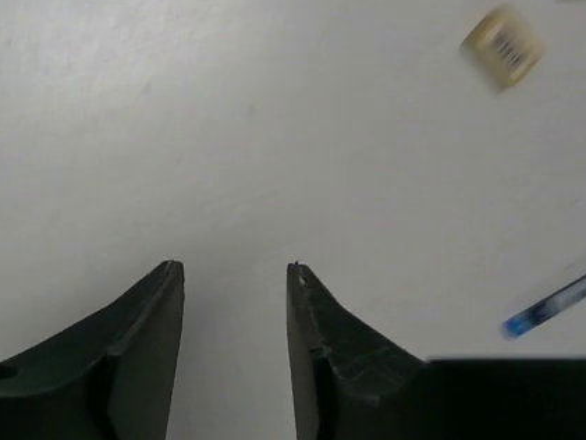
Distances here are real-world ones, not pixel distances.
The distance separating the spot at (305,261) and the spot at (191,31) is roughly 0.120 meters.
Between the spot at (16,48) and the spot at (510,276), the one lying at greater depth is the spot at (510,276).
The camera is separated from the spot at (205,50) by 0.244 meters.
